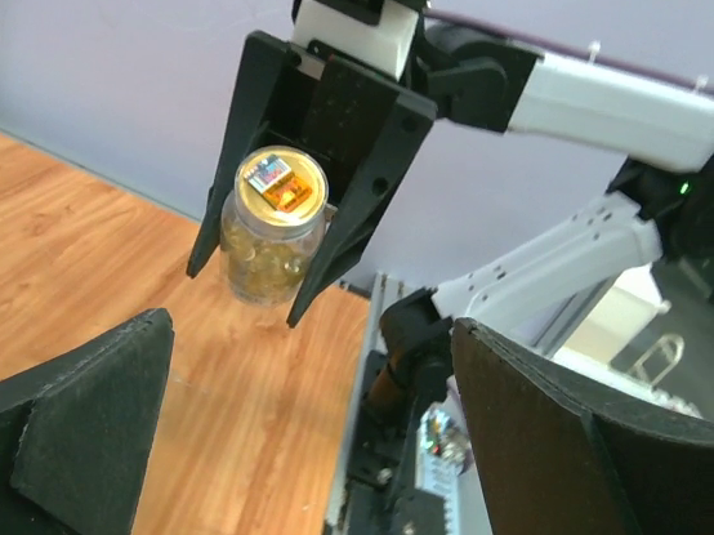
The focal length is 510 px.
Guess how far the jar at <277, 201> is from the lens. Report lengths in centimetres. It's about 20.8cm away.
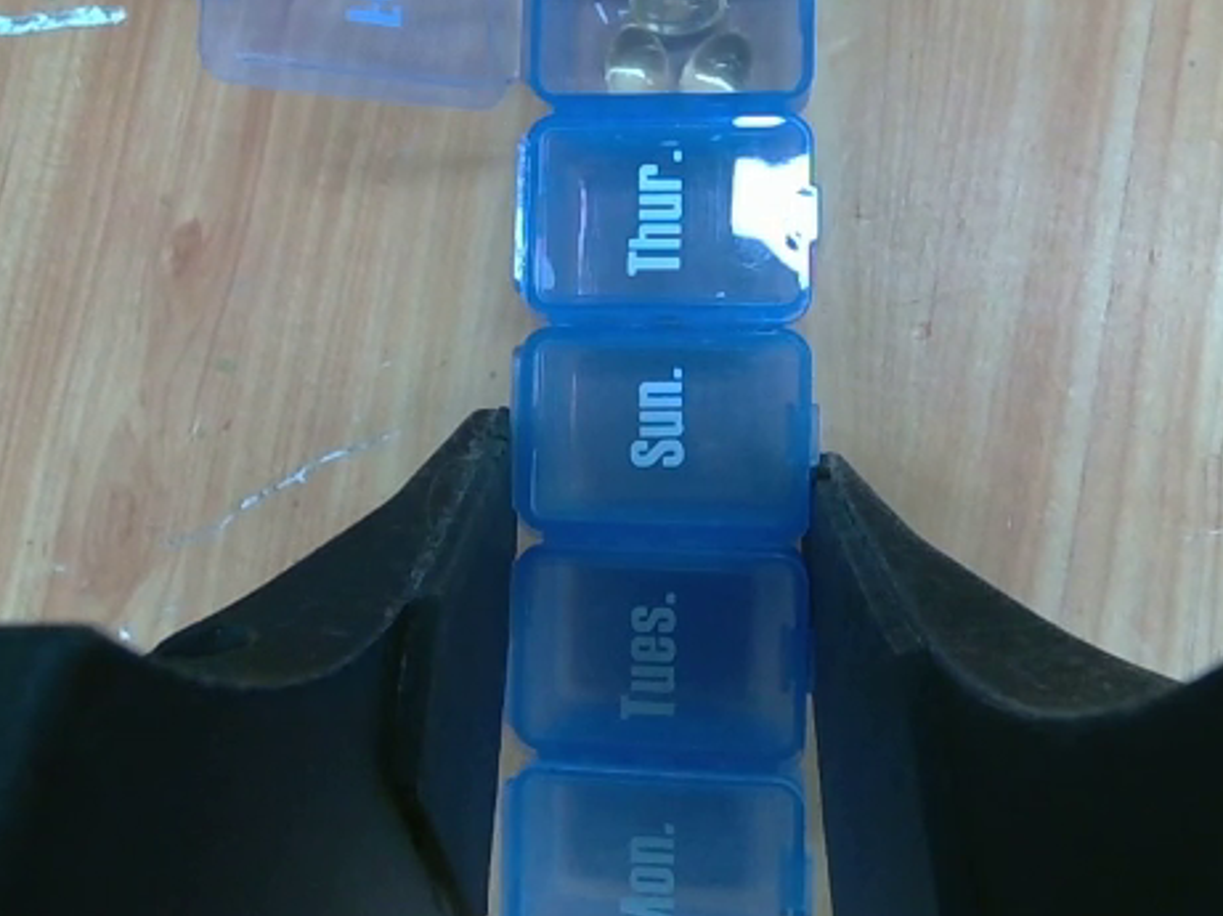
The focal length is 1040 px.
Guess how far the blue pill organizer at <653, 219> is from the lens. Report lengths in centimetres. It's about 13.5cm away.
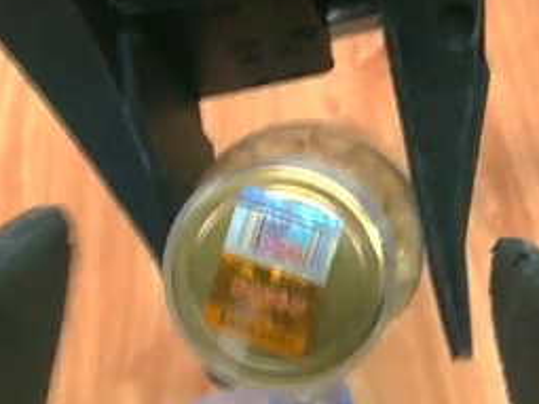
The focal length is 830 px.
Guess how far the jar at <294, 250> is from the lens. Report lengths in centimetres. It's about 13.7cm away.
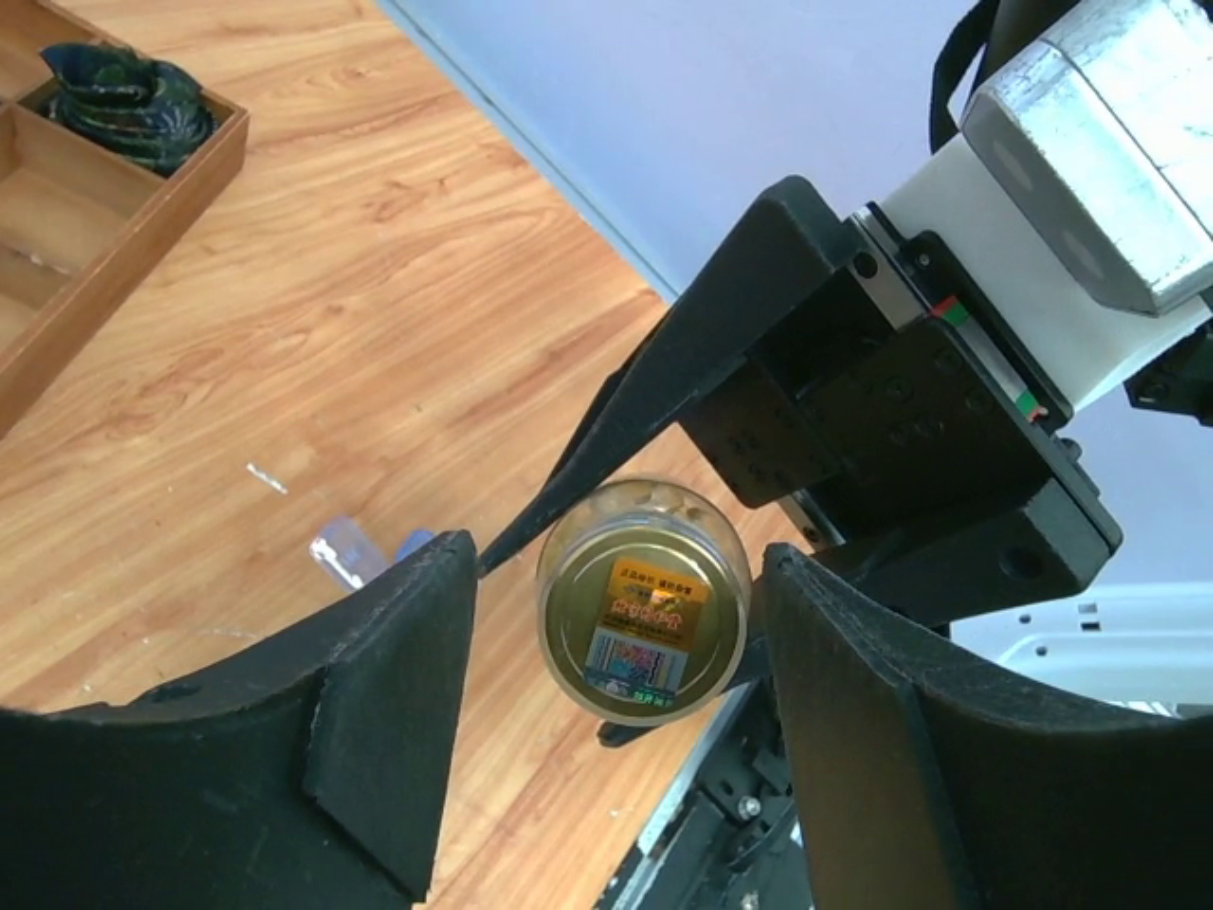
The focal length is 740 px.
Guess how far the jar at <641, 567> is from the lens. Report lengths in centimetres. It's about 13.8cm away.
